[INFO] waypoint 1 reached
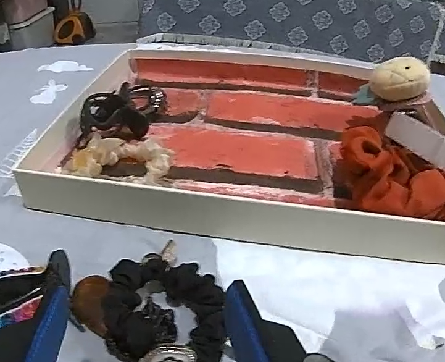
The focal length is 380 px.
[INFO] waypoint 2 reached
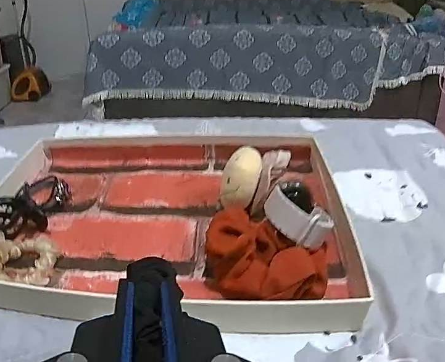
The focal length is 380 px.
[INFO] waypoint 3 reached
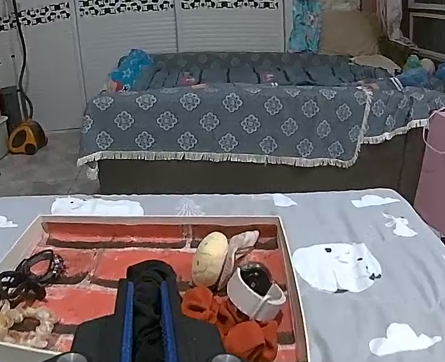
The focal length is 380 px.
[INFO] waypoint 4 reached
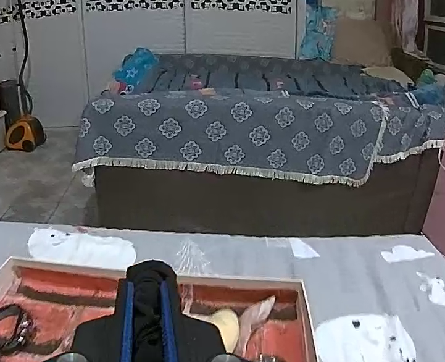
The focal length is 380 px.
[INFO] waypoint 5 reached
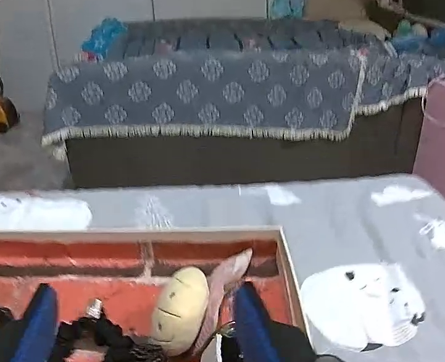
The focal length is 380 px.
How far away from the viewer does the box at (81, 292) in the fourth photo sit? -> About 38.6 cm from the camera.
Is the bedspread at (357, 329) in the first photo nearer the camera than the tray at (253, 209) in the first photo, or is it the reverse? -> The bedspread is closer.
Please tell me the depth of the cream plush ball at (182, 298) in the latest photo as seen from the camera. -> It's about 22.8 cm away.
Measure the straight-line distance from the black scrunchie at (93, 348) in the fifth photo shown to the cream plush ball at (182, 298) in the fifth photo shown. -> Roughly 8.7 cm in a straight line.
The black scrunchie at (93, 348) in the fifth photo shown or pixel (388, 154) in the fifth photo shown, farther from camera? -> Pixel (388, 154) in the fifth photo shown is further.
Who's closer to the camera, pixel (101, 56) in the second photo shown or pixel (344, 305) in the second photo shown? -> The closer one is pixel (344, 305) in the second photo shown.
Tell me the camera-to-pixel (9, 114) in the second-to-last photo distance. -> 289.7 cm or so.
